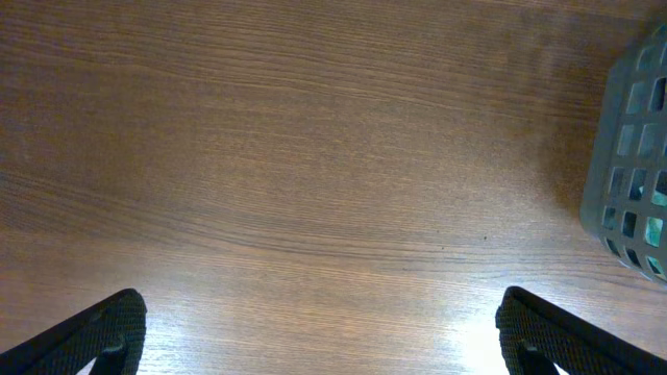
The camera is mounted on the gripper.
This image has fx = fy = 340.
Distance from the spot at (272, 192) to the spot at (26, 49)? Report lengths in m. No need to be exact. -> 0.28
From this vantage point, how far off is the spot at (100, 166)? Report lengths in m. No need to be exact. -> 0.34
Depth reading at the spot at (422, 199)? Report lengths in m. No need to be exact. -> 0.35
Between the spot at (521, 105) and the spot at (100, 166), what's the distance? Report lengths in m. No need to be exact. -> 0.43
The spot at (534, 148) — depth? Report lengths in m. No need to be exact. -> 0.34
Find out if the spot at (521, 105) is farther than 0.55 m from the camera
(Y/N) -> N
